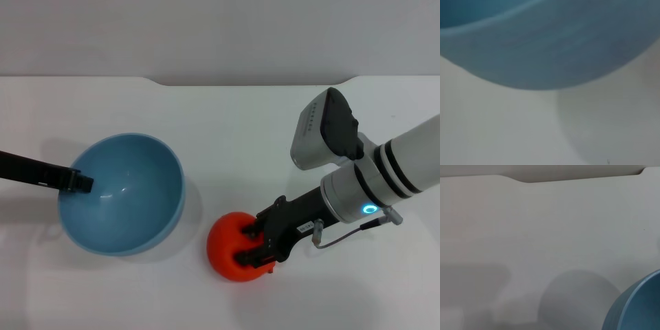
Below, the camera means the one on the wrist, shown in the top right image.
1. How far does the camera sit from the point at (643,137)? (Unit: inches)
I'd estimate 10.1in.
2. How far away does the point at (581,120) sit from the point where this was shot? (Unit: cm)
It's roughly 27.7cm from the lens.
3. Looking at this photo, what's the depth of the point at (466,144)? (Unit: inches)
Estimated at 11.6in.
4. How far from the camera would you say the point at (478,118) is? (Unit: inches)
Close to 12.1in.
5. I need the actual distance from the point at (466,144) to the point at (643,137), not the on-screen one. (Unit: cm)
Roughly 11.5cm.
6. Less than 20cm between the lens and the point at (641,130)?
nope
